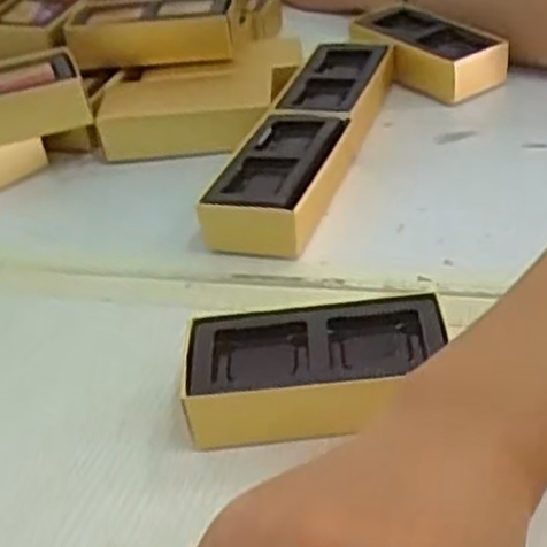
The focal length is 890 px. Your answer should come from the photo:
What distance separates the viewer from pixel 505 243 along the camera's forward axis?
18.92 inches

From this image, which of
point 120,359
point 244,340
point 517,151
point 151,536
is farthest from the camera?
point 517,151

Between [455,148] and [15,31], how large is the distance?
32.3cm

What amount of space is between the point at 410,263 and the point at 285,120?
0.147 meters

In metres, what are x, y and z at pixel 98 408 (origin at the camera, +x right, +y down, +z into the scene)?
(-0.081, 0.063, 0.420)

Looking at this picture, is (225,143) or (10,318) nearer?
(10,318)

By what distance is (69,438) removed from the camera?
40.8cm

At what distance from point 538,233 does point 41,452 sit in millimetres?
280

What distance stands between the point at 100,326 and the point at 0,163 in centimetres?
17.9

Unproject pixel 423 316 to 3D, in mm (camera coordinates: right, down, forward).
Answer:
(68, 19, 394)

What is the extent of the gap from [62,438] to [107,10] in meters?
0.381

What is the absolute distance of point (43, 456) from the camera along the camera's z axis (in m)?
0.401

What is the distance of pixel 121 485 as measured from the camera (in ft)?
1.253

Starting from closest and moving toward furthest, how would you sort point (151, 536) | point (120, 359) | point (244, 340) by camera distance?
point (151, 536)
point (244, 340)
point (120, 359)

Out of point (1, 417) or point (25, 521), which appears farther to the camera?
point (1, 417)

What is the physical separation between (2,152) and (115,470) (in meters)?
0.277

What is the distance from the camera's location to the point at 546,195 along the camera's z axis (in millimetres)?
512

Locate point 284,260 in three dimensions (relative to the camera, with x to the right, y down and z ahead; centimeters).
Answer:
(0.7, -0.7, 48.6)

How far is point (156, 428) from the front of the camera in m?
0.401

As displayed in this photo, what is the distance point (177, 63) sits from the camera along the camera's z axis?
647 mm

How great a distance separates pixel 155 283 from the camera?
1.610 feet

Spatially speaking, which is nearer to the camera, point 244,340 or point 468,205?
point 244,340

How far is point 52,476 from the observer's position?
1.287 ft
